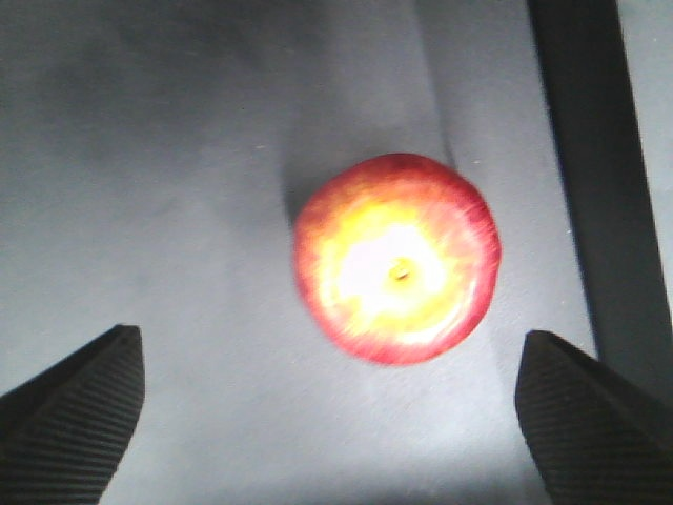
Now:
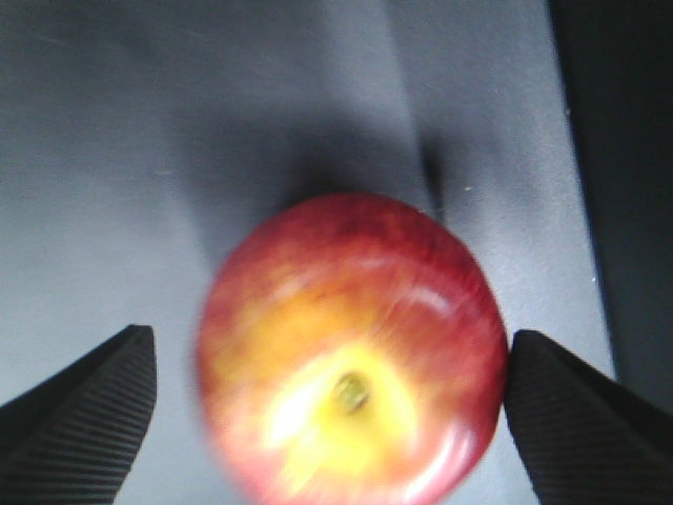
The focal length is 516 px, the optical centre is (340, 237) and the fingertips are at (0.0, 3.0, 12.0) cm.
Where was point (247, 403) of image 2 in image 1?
[331, 267]
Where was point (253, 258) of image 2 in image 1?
[339, 185]
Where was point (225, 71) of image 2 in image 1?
[308, 76]
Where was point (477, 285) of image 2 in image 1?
[480, 201]
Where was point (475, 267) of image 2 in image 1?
[478, 195]
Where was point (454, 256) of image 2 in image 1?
[463, 186]
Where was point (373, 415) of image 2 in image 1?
[410, 278]
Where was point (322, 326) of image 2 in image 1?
[384, 218]
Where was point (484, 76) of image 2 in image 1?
[489, 82]
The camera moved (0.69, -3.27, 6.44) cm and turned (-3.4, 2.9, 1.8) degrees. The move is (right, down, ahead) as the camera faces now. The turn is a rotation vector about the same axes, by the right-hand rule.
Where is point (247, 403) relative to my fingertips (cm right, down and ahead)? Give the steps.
In image 1: (331, 267)
Lens distortion: small
Corrected for the turn = (331, 267) rotated by (3.4, -2.9, -1.8) degrees = (305, 237)
Disparity in y = 237 − 403 = -166 px
Pixels from centre = 237 − 237 = 0 px
Depth = (focal length × move down − pixels from centre × move ahead) / disparity = (516 × (-3.27) − 0 × 6.44) / (-166) = (-1687.32 − 0) / (-166) = -1687.32 / (-166) = 10.2 cm
Right of the camera = (x − centre x) × depth / focal length = (247 − 340) × 10.2 / 516 = -1.8 cm
Down from the camera = (y − centre y) × depth / focal length = (403 − 237) × 10.2 / 516 = 3.3 cm
From the fingertips = (right, down, depth) − fingertips = (-1.8, 3.3, 10.2) − (0.0, 3.0, 12.0) = (-1.8, 0.3, -1.8) cm
Would closing now pinch that exact spot? yes
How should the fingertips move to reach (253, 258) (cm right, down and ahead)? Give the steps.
In image 1: (339, 185)
Lens distortion: small
Corrected for the turn = (339, 185) rotated by (3.4, -2.9, -1.8) degrees = (311, 154)
Disparity in y = 154 − 258 = -104 px
Pixels from centre = 154 − 237 = -83 px
Depth = (focal length × move down − pixels from centre × move ahead) / disparity = (516 × (-3.27) − (-83) × 6.44) / (-104) = (-1687.32 − (-534.52)) / (-104) = -1152.8 / (-104) = 11.1 cm
Right of the camera = (x − centre x) × depth / focal length = (253 − 340) × 11.1 / 516 = -1.9 cm
Down from the camera = (y − centre y) × depth / focal length = (258 − 237) × 11.1 / 516 = 0.5 cm
From the fingertips = (right, down, depth) − fingertips = (-1.9, 0.5, 11.1) − (0.0, 3.0, 12.0) = (-1.9, -2.5, -0.9) cm
Would closing now pinch that exact spot? no
